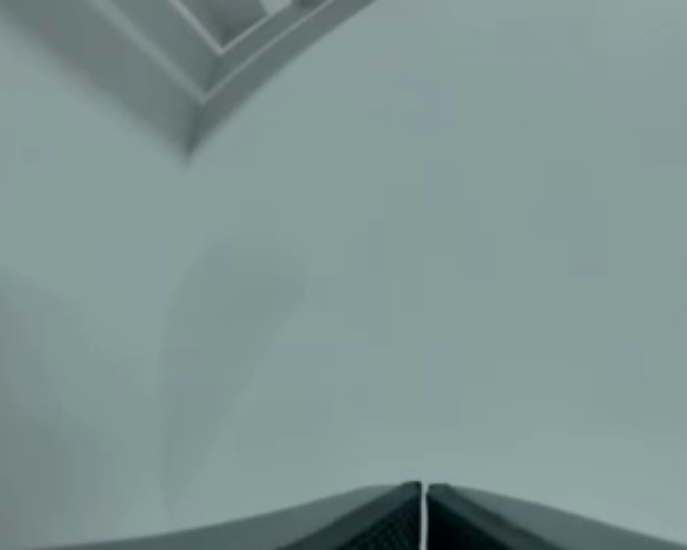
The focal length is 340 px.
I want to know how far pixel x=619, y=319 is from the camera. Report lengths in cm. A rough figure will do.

About 31cm.

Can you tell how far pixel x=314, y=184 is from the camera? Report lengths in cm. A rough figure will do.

Approximately 55cm.

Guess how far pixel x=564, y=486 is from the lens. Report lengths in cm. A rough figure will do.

Looks like 28cm.

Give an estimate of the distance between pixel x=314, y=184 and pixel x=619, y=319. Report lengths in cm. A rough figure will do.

I get 47cm.

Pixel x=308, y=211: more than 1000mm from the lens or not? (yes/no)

No.

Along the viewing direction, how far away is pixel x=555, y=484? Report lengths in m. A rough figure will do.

Maybe 0.29m.

